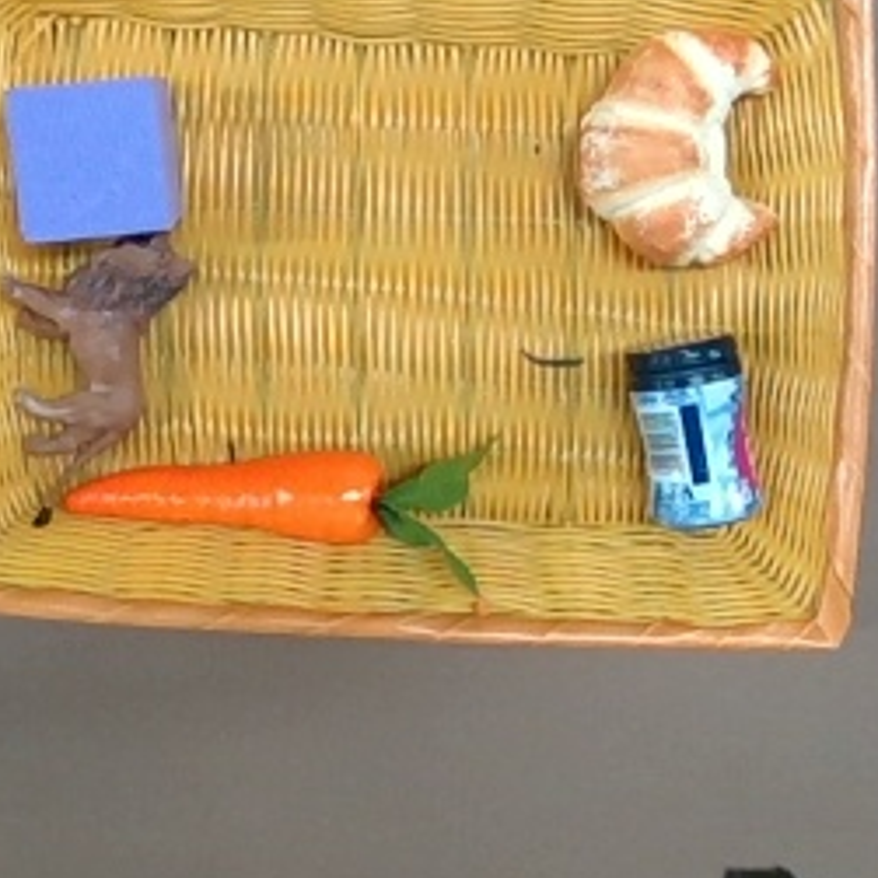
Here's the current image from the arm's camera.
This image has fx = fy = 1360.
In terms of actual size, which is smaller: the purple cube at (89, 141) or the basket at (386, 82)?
the purple cube
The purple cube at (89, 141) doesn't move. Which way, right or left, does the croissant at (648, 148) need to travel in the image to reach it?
left
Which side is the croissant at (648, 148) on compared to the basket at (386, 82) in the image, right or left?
right
